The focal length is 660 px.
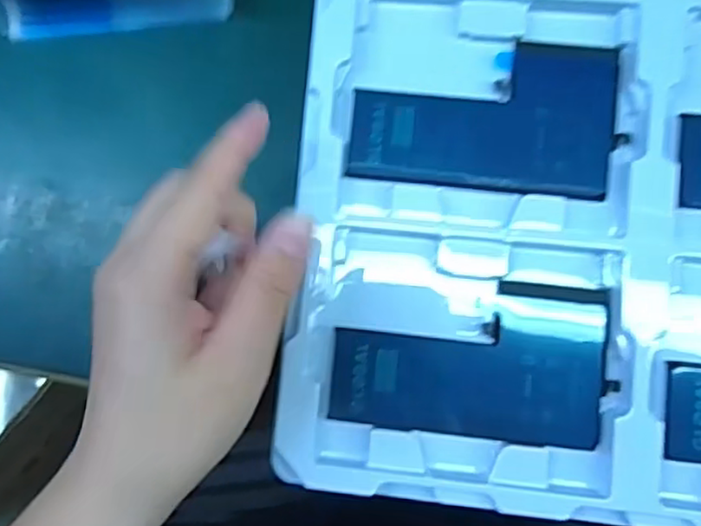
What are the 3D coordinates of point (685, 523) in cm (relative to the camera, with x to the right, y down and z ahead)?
(12.8, 10.1, 27.0)

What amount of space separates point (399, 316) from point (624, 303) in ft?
0.292

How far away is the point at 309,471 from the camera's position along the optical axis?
10.54 inches

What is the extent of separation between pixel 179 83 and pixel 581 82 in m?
0.193

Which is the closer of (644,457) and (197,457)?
(197,457)

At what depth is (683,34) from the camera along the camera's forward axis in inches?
11.21

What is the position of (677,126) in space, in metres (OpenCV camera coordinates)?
(0.134, -0.057, 0.288)

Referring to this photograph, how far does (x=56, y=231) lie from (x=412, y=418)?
0.200m

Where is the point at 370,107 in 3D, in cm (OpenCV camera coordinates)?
(0.8, -6.7, 28.5)

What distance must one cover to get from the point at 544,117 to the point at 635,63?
0.041 m

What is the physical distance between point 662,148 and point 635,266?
5.0 centimetres

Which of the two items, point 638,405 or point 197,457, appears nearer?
point 197,457

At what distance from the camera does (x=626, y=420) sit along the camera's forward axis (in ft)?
0.886

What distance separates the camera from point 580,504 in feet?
0.886

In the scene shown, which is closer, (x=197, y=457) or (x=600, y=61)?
(x=197, y=457)

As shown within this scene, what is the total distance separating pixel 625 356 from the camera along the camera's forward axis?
27.6 cm

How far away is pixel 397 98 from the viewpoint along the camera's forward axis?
0.939 ft

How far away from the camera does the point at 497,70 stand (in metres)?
0.289

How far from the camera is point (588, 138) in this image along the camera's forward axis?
285 mm

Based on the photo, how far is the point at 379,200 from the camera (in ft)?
0.923

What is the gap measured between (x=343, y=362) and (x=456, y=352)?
47mm
